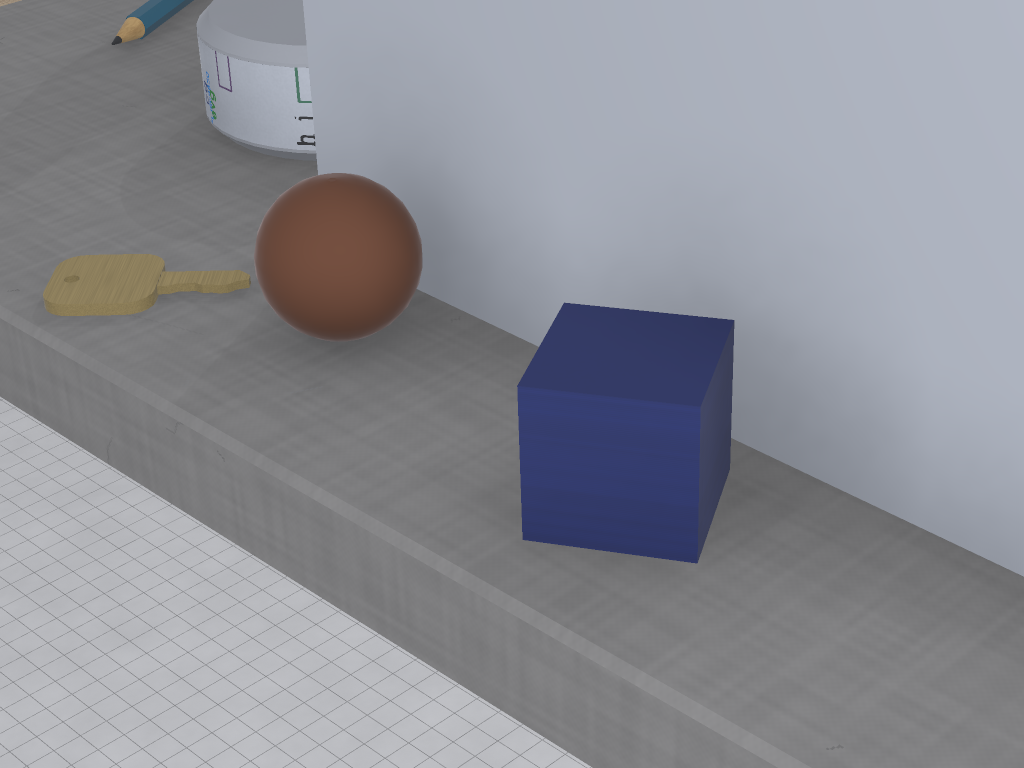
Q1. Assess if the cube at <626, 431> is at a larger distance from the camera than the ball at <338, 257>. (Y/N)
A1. N

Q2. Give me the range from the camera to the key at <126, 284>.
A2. ~48 cm

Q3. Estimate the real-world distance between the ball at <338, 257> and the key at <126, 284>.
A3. ~8 cm

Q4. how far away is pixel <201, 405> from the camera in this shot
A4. ~43 cm

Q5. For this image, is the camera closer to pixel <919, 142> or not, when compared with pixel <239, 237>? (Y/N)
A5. Y

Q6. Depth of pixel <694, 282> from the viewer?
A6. ~40 cm

